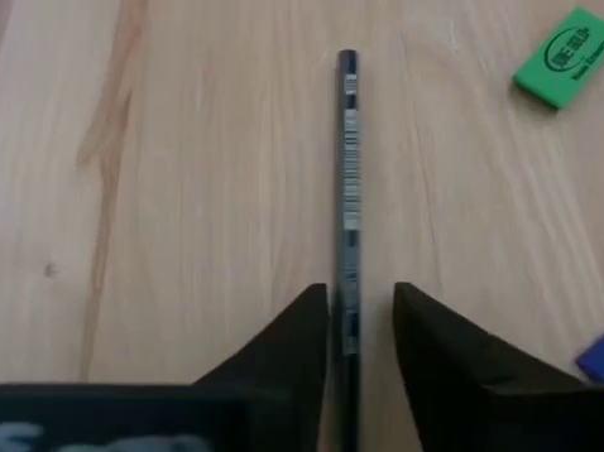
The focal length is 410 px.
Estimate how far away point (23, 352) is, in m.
0.091
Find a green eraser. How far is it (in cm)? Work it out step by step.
Location: (575, 49)
Edge pixels: (547, 38), (591, 75)
Apparent span = sqrt((591 - 547)^2 + (75 - 38)^2) = 57 px
Real span: about 1.7 cm
Depth = focal length * real span / apparent span = 410 * 1.7 / 57 = 12.2 cm
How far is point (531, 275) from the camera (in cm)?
10.2
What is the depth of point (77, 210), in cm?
10.2
